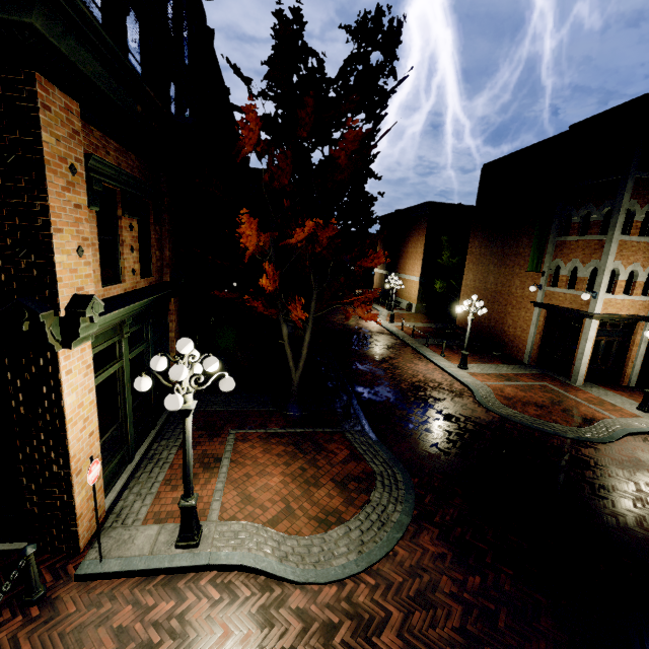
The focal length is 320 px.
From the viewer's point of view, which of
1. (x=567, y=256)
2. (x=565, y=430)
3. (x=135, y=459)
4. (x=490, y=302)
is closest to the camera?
(x=135, y=459)

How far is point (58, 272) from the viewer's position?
4.44 meters

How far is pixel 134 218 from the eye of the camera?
7.24 m

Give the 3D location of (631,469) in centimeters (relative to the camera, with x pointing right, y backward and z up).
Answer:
(858, -908, -404)

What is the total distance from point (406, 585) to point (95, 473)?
5.28m

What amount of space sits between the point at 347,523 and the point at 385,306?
2809 cm

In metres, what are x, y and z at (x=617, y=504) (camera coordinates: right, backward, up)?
(6.89, -7.64, -4.24)

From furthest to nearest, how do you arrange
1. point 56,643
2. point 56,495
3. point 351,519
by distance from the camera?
point 351,519 > point 56,495 > point 56,643

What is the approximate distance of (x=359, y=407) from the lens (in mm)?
11258

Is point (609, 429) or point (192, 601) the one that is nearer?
point (192, 601)

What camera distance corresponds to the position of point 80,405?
5223 millimetres

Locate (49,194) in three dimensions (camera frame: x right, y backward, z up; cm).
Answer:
(-357, -420, 169)

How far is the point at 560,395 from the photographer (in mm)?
13633

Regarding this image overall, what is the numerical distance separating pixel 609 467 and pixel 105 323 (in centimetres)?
1296

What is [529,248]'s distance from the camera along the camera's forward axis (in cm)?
1806

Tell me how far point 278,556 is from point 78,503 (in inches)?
134

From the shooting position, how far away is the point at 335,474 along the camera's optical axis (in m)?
7.89

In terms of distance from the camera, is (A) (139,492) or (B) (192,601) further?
(A) (139,492)

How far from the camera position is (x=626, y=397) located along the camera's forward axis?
46.2ft

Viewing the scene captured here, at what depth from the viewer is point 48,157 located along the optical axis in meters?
4.16

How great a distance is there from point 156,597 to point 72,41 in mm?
7942

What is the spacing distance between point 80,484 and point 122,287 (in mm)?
3755

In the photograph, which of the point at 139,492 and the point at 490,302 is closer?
the point at 139,492
